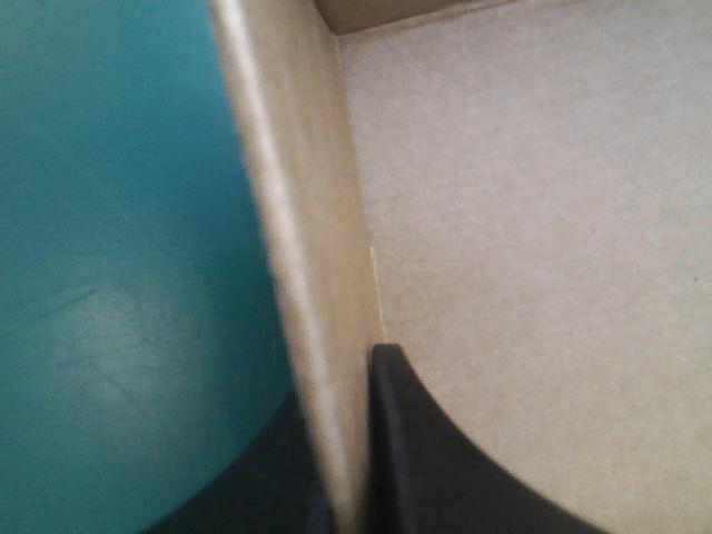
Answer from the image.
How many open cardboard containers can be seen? There is one open cardboard container in view.
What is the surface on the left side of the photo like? A smooth teal surface with faint scuffs
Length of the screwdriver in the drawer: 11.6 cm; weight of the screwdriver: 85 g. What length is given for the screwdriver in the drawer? 11.6 cm
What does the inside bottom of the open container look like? It is plain, light brown and slightly speckled, like cardboard.
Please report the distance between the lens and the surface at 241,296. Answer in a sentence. That's 17.8 cm.
